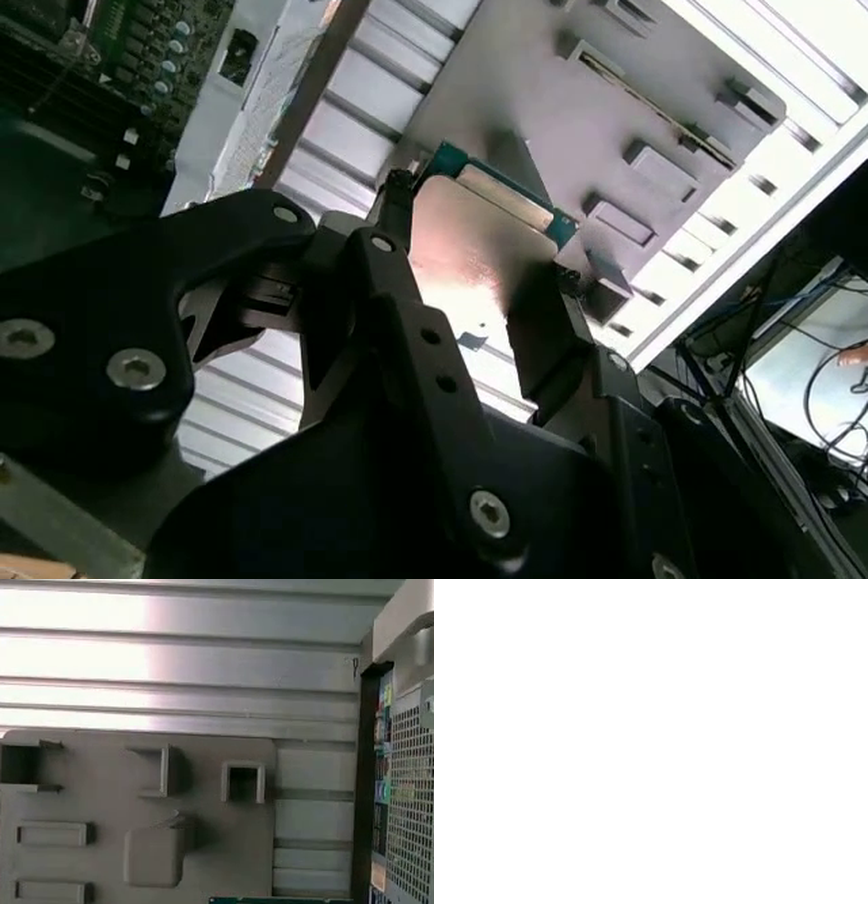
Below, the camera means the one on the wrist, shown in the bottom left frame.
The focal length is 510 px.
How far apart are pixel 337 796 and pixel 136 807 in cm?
16.1

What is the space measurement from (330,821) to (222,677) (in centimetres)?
14.4

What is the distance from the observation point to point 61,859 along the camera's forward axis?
40.2 centimetres

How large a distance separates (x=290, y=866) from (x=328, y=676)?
156 mm

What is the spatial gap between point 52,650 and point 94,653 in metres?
0.033

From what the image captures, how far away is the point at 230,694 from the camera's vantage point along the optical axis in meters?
0.412

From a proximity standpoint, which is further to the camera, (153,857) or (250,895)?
(250,895)

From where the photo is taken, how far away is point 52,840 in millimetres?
397

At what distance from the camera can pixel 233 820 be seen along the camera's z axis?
397 mm

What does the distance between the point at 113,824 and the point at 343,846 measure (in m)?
0.185

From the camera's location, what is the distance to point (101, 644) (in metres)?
0.421

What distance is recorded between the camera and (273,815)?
397 mm

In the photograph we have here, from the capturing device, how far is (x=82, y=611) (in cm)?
42.5

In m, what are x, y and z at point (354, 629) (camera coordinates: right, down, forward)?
(0.111, -0.090, 0.409)

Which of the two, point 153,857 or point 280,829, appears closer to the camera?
point 153,857

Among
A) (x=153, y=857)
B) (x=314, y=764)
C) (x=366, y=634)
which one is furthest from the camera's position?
(x=314, y=764)

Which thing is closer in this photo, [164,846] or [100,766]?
[164,846]

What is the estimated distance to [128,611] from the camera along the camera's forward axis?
1.385 feet

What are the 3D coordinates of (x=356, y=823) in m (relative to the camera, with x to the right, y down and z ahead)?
(0.107, 0.063, 0.379)

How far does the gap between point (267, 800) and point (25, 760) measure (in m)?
0.193

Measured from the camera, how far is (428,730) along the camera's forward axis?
27.2 centimetres

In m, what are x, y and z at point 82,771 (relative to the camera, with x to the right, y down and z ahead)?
(-0.106, 0.025, 0.408)

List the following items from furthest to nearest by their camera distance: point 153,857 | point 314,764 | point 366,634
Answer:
point 314,764 → point 366,634 → point 153,857
